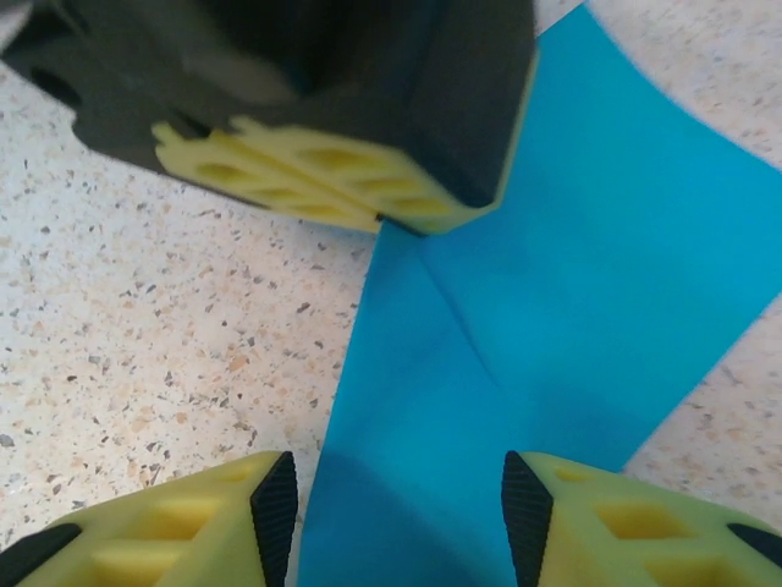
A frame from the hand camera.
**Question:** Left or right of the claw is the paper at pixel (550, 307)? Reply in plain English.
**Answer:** right

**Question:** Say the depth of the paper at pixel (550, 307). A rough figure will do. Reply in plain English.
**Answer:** Close to 14 centimeters.

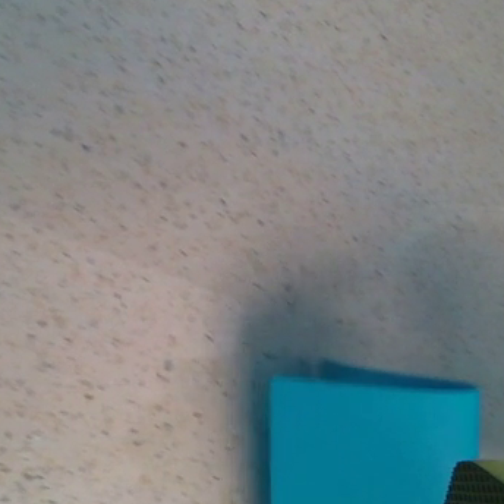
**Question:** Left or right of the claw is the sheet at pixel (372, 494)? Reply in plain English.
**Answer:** right

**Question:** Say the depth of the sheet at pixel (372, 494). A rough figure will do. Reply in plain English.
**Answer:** Close to 25 centimeters.

